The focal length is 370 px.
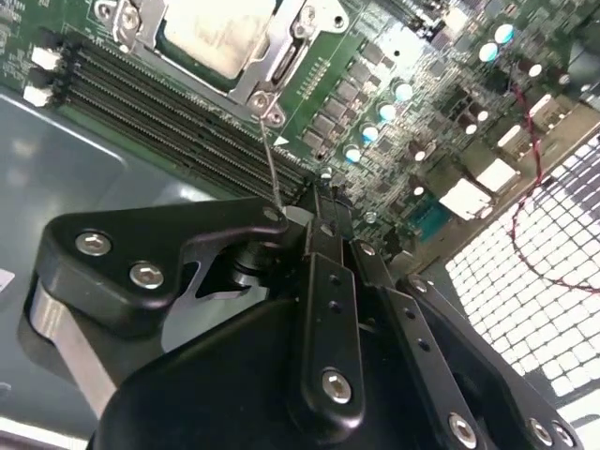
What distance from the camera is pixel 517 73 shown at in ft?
0.59

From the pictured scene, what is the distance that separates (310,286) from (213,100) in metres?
0.14

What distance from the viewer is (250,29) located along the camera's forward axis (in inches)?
6.64

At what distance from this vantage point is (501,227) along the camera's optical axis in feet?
0.61

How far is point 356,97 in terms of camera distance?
191 millimetres

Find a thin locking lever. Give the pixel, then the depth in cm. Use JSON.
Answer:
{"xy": [270, 159], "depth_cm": 20.4}

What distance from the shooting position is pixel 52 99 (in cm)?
18.3

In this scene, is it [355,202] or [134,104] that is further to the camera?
[355,202]

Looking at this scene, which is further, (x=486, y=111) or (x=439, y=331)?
(x=486, y=111)

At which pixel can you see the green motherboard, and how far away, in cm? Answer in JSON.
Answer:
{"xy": [375, 84], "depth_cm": 18.7}

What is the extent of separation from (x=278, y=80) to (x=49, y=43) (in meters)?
0.10

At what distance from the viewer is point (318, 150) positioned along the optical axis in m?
0.21

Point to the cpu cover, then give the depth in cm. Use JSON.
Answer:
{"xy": [278, 64], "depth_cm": 17.9}

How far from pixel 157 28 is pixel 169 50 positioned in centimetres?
1.0

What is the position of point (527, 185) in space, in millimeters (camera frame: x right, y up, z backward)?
(112, 19, -180)

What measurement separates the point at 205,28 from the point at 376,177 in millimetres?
118

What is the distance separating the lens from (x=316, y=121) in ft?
0.63

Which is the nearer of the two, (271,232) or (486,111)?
(271,232)

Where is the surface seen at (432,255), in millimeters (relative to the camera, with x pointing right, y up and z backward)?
(78, -19, -216)

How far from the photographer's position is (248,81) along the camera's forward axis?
0.598 ft
